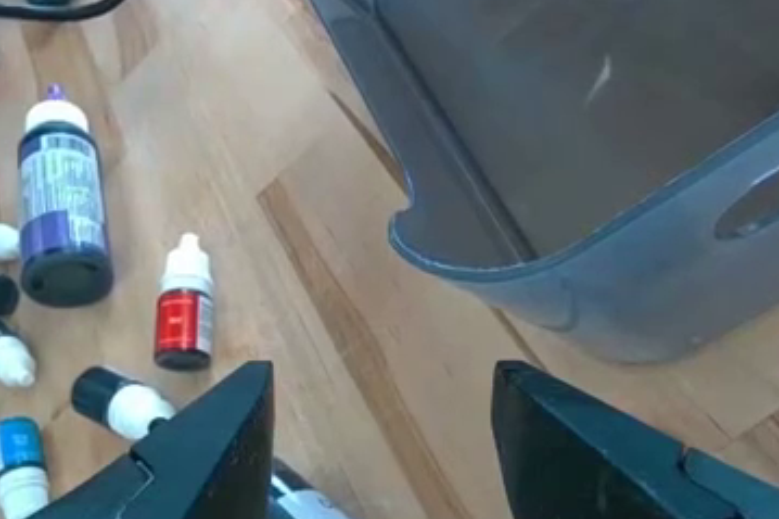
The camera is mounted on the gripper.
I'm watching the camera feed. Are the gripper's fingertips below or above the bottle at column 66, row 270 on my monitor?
below
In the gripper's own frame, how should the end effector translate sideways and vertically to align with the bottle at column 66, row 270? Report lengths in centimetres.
11.3 left, 3.6 down
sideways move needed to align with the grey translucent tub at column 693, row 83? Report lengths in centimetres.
8.1 right
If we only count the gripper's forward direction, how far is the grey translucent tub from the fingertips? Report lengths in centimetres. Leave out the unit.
8.8
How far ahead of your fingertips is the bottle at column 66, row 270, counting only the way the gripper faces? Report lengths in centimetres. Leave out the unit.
15.8
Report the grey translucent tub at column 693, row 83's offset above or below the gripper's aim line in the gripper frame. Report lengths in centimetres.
3.9 up
